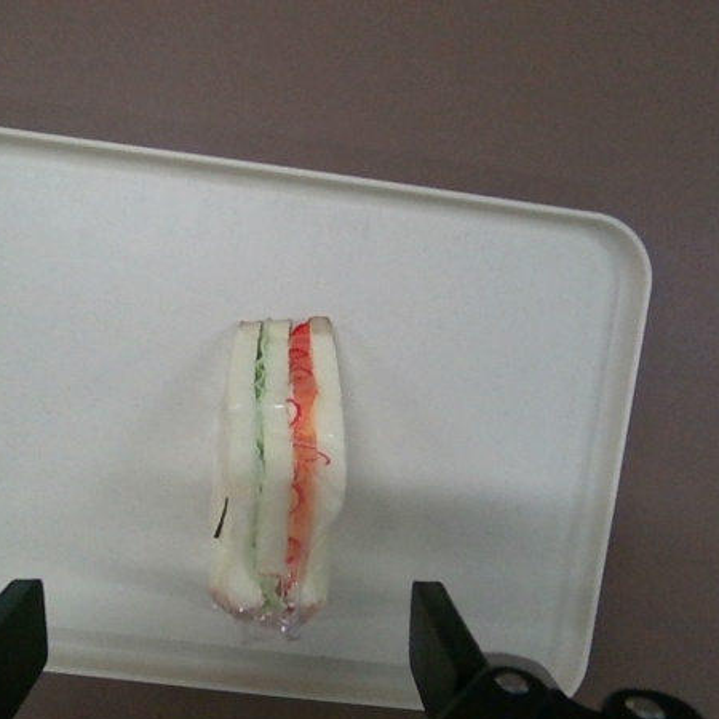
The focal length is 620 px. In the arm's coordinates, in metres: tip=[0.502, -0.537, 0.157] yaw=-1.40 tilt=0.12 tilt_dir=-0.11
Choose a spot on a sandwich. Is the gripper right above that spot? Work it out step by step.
Sandwich: pixel (278, 470)
Going straight down, the gripper lands at: (241, 509)
Gap right in the image ≈ 0.015 m
Gap up in the image ≈ 0.016 m
Image right, in the arm's axes = (cos(yaw), sin(yaw)) = (cos(-1.40), sin(-1.40)) = (0.170, -0.985)
Image up, in the arm's axes = (-sin(yaw), cos(yaw)) = (0.985, 0.170)
Move = gap right * image right + gap up * image up = 0.015 * (0.170, -0.985) + 0.016 * (0.985, 0.170) = (0.018, -0.012) m
New position = tip + move = (0.502, -0.537) + (0.018, -0.012) = (0.520, -0.549) m
Length of the move = sqrt(0.018^2 + (-0.012)^2) = 0.022 m
Lined up (within 0.02 m)? 0.022 >= 0.02, so no
